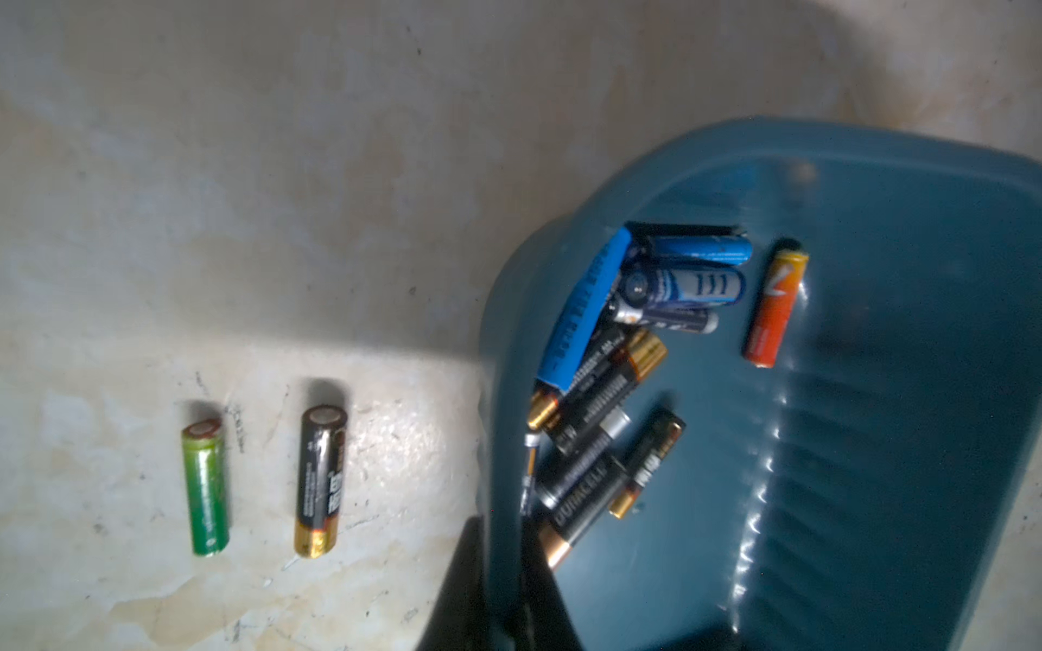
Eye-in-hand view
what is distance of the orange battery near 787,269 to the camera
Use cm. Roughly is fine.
The camera is 14 centimeters from the orange battery near 787,269.
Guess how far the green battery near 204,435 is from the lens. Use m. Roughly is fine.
0.11 meters, roughly.
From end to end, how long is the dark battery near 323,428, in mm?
close to 52 millimeters
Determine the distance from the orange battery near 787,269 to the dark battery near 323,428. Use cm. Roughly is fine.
The distance is about 17 centimeters.
